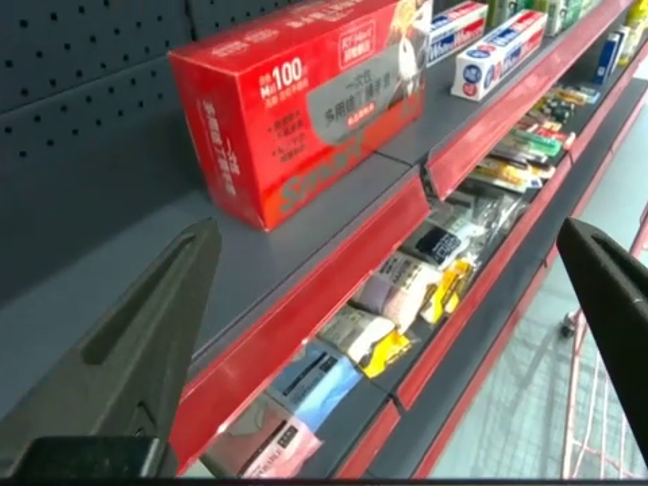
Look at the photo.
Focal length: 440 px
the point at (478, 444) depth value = 110.5cm
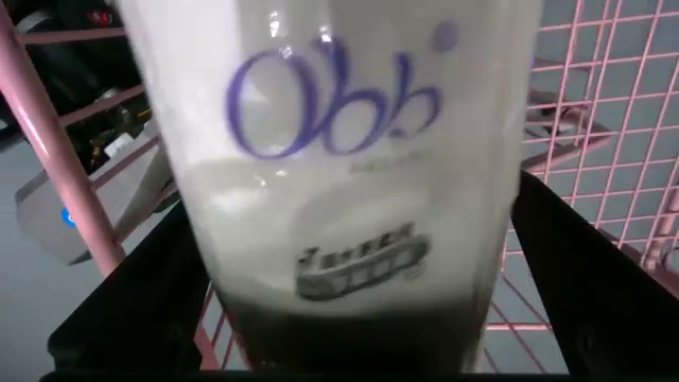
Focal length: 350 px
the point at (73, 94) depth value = 62.4cm
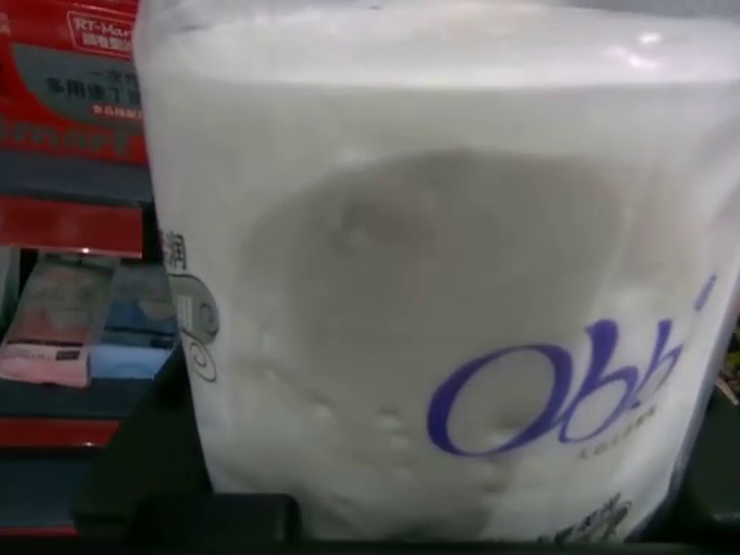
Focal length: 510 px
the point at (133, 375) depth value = 71.7cm
